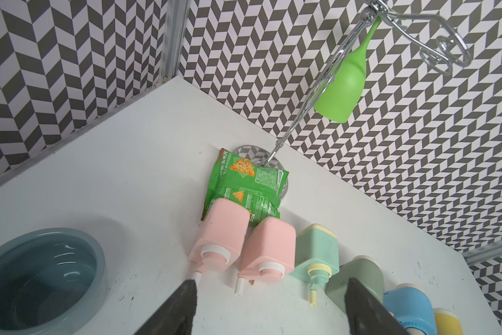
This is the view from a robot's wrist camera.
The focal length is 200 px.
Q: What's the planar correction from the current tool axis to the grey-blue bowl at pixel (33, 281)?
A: Left by 212 millimetres, then down by 80 millimetres.
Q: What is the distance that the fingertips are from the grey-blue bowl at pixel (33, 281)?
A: ~235 millimetres.
